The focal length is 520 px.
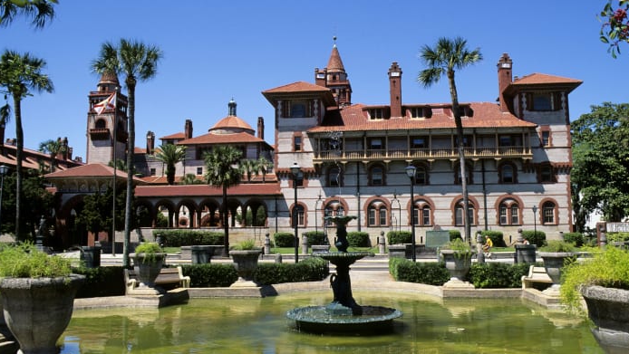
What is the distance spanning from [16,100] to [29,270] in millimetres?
29652

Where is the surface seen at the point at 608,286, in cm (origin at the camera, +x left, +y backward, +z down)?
(-380, -671, 142)

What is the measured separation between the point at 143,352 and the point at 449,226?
134ft

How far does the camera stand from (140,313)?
598 inches

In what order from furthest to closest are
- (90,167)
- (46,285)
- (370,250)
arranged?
(90,167)
(370,250)
(46,285)

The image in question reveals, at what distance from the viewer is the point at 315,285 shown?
20664mm

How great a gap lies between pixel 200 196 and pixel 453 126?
1000 inches

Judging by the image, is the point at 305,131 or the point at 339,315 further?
the point at 305,131

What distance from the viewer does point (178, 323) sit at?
44.3ft

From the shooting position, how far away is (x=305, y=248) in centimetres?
4029

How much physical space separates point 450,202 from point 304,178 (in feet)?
45.9

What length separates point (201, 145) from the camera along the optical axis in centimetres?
7918

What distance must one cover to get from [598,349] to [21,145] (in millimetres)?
34403

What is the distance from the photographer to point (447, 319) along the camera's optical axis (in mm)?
13846

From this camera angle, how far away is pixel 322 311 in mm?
13435

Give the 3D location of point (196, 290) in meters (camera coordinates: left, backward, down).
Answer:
(4.27, -18.77, 4.09)

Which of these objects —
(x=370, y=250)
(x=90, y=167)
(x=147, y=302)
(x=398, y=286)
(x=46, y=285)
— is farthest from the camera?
(x=90, y=167)

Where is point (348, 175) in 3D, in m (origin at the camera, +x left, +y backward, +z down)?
(-3.26, -49.83, -0.17)

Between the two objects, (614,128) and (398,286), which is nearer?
(398,286)

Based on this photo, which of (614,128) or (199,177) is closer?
(614,128)

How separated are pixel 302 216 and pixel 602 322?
44.0 metres

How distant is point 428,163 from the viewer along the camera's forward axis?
4899 cm

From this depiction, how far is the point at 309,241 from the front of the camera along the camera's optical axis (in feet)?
156
